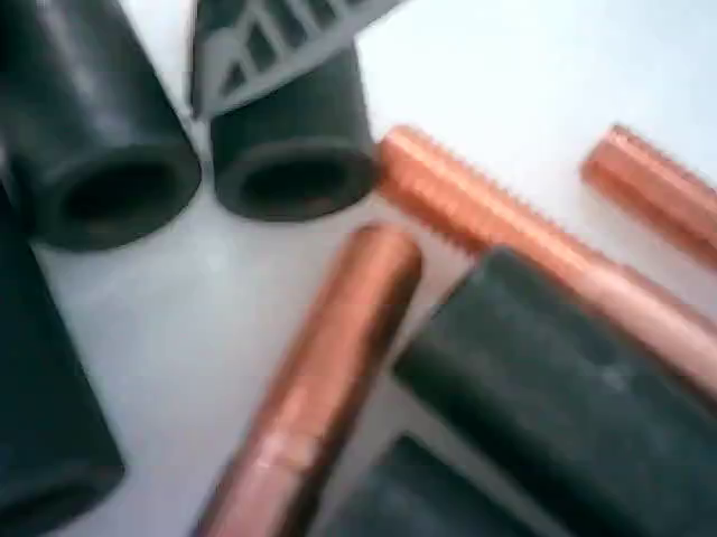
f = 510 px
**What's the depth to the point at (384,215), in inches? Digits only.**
5.3

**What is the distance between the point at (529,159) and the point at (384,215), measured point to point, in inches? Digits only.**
1.6

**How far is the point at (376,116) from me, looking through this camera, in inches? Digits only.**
5.1

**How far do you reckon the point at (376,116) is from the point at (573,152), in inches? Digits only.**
2.1

